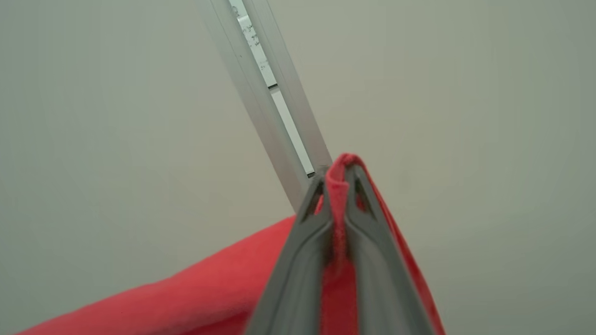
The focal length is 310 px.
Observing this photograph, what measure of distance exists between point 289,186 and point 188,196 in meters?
0.160

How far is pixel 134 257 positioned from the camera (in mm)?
545

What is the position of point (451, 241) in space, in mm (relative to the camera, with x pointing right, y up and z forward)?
(234, -113, 453)

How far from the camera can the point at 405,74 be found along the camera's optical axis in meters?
0.402

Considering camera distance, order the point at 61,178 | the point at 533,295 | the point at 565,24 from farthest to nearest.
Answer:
the point at 61,178 > the point at 533,295 > the point at 565,24

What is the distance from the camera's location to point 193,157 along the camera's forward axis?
1.587 feet

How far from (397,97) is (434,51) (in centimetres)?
7.7

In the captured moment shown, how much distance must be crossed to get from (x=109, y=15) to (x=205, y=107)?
191 mm

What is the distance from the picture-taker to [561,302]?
45.3cm

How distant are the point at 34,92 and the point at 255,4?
1.237 ft

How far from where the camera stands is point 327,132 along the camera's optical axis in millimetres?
441

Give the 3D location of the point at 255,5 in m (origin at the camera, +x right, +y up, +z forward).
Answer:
(-0.058, 0.225, 0.423)

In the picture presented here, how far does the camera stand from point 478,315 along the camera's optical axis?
482mm

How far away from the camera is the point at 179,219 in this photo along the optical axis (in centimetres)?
51.2

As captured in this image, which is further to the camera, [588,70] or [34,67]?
[34,67]

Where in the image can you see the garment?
(178, 314)

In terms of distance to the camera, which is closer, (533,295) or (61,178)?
(533,295)

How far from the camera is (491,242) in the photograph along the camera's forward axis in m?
0.443
